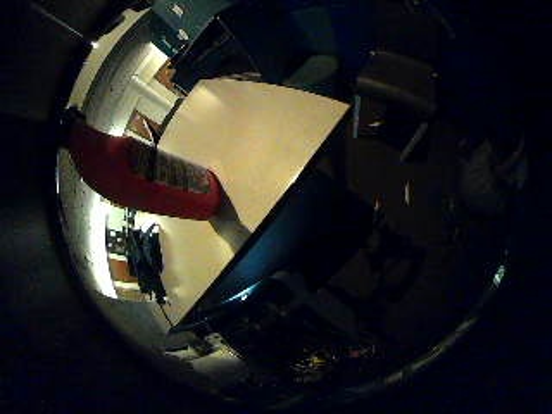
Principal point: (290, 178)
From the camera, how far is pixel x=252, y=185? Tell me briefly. 14.8 centimetres from the camera.
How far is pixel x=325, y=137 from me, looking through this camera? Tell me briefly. I'd estimate 13.0 centimetres.
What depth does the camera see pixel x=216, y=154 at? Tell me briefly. Around 19.8 centimetres.
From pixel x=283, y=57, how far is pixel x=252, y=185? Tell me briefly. 131.5 centimetres or so.
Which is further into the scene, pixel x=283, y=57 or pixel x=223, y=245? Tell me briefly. Pixel x=283, y=57 is the more distant one.
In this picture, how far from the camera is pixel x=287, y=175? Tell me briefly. Maybe 13.4 centimetres.
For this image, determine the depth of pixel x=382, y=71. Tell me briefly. Maybe 46.3 centimetres.
